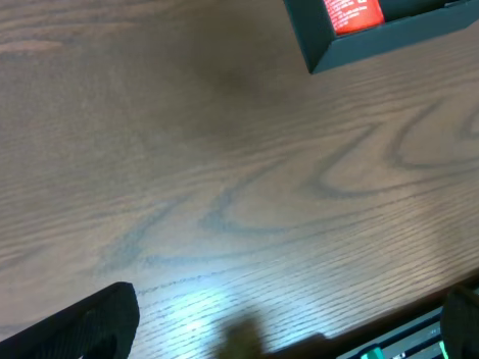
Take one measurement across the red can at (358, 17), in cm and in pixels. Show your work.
Physical span ≈ 5.0 cm
Opposite edges: (330, 17), (383, 17)
Apparent span = 383 − 330 = 53 px
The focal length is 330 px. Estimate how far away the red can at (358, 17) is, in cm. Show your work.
Depth = focal length × physical span / apparent span = 330 × 5.0 / 53 = 31.1 cm
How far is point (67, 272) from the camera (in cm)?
31.5
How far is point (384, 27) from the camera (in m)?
0.306
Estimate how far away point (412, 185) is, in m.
0.373
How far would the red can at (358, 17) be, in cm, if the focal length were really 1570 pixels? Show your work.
Depth = focal length × physical span / apparent span = 1570 × 5.0 / 53 = 148.1 cm
